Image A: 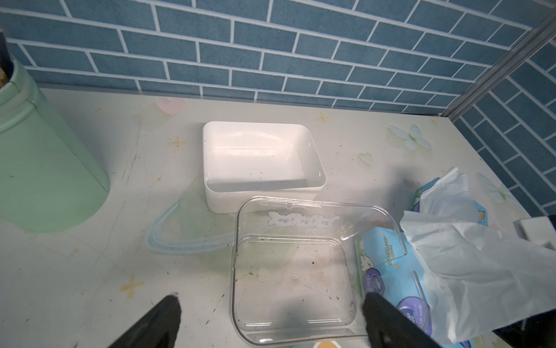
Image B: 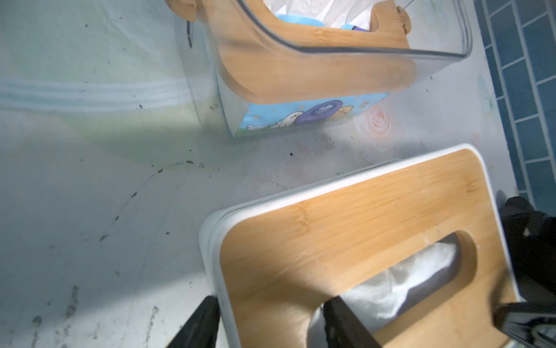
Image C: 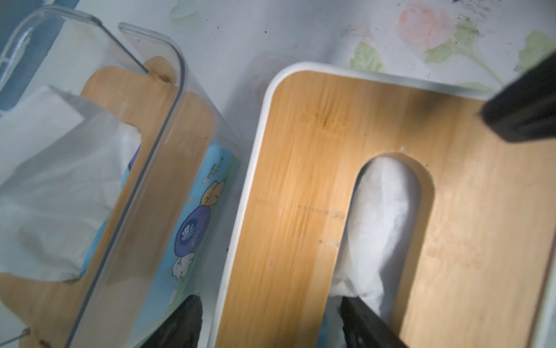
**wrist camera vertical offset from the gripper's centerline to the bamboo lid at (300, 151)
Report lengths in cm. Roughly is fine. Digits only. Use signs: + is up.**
+6

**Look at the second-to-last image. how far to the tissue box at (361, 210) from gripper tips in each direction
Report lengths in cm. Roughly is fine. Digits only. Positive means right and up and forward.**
[+5, +3, +2]

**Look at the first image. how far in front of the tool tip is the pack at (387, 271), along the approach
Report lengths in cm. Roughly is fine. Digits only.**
11

